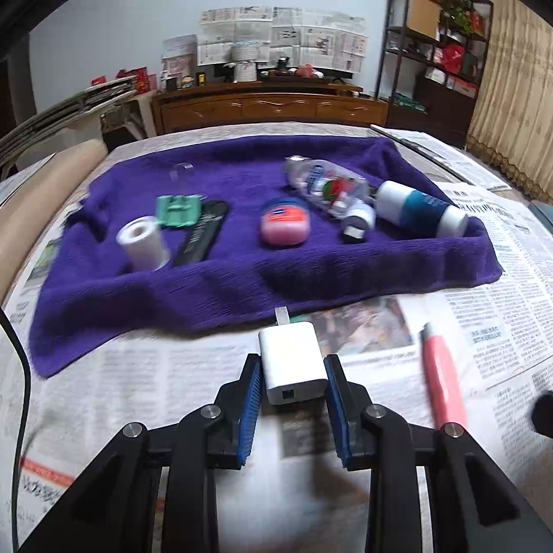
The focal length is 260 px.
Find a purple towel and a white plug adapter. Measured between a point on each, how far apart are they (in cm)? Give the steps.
Purple towel: pixel (91, 300), depth ≈ 11.7 cm
White plug adapter: pixel (295, 373), depth ≈ 10.2 cm
Gap across the image ≈ 11.8 cm
Depth gap = 11.7 - 10.2 = 1.5 cm
Straight-line distance = √(gap across the image² + depth gap²) = √(11.8² + 1.5²) = 11.9 cm
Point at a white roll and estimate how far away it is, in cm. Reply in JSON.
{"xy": [141, 238], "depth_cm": 14.6}
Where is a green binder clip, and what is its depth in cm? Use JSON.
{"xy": [179, 212], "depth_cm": 19.2}
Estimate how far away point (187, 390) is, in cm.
12.2
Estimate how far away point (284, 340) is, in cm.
11.1
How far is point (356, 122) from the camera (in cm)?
173.0
